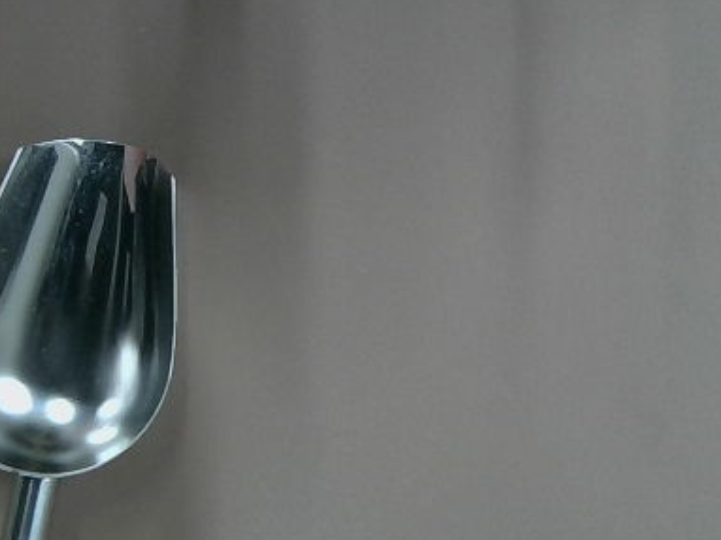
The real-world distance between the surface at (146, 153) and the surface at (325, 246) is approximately 9.1 centimetres.
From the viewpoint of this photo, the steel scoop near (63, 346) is 36.1 centimetres away.
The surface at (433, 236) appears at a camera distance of 40.2 centimetres.
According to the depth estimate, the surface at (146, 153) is 39.4 centimetres from the camera.
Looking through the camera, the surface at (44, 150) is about 38.4 centimetres away.
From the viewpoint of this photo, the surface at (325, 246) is 40.0 centimetres away.
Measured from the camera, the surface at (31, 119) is 39.4 centimetres away.
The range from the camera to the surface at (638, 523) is 40.6 centimetres.
